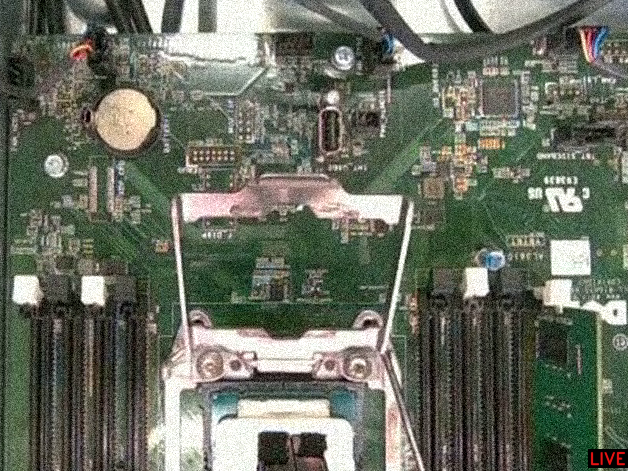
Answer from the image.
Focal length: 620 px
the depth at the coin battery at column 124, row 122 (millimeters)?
About 193 mm
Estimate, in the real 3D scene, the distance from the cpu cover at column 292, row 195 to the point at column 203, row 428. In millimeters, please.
About 79 mm
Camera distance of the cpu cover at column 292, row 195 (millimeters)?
About 201 mm
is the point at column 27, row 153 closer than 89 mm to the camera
Nope
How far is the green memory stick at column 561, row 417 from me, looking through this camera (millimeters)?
About 188 mm
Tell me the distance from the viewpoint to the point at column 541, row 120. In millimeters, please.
About 211 mm
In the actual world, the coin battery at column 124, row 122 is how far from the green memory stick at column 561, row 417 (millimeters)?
About 159 mm
